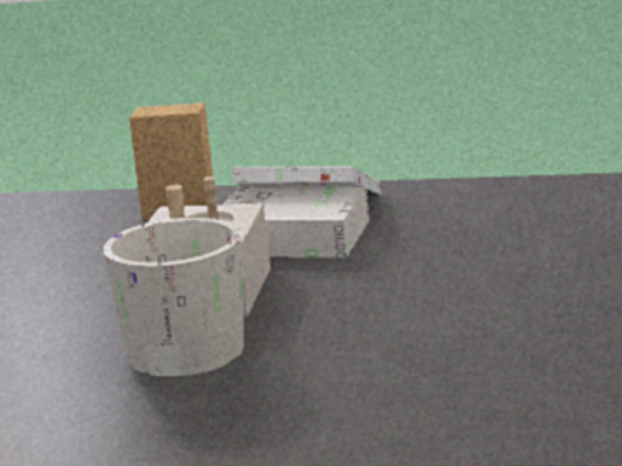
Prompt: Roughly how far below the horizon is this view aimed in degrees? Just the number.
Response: 19

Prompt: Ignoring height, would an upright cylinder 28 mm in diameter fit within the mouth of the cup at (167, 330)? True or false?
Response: true

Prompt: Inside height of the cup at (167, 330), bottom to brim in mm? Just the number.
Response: 47

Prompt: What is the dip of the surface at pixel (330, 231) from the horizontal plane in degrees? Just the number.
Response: 90

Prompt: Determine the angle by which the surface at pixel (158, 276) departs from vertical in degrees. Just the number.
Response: 3

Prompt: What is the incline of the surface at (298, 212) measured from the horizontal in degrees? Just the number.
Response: 1

